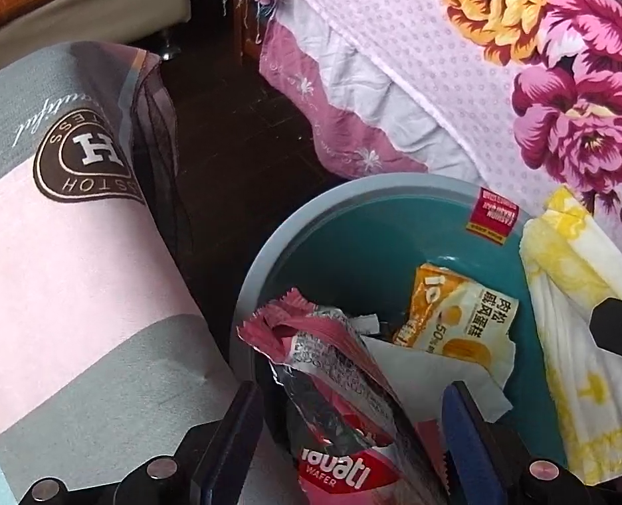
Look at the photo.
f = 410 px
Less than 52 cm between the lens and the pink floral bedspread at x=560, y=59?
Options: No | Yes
Yes
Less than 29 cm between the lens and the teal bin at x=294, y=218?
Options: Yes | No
Yes
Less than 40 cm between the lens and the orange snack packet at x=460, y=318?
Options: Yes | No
Yes
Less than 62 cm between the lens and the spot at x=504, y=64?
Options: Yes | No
Yes
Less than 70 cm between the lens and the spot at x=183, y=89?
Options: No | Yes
No
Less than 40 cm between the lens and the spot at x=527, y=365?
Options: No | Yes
Yes
